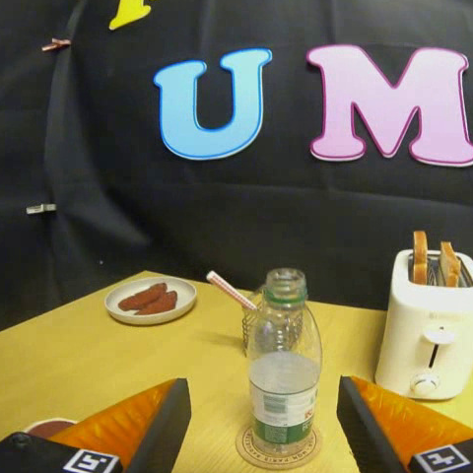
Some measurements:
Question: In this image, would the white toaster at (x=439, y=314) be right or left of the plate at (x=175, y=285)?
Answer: right

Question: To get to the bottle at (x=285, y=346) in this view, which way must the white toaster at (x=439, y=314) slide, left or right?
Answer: left

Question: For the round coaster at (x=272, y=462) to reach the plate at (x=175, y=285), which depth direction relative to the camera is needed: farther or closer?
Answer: farther

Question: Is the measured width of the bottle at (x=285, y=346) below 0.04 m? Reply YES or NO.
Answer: NO.

